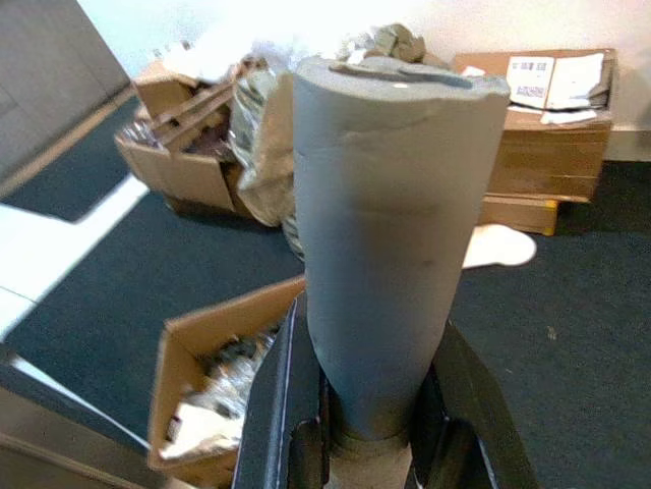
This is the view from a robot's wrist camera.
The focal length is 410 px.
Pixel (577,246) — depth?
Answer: 97.4cm
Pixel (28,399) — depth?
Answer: 60.0cm
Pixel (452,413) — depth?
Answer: 6.4cm
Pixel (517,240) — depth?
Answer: 102.0cm
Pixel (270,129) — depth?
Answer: 87.5cm
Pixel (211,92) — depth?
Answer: 114.5cm
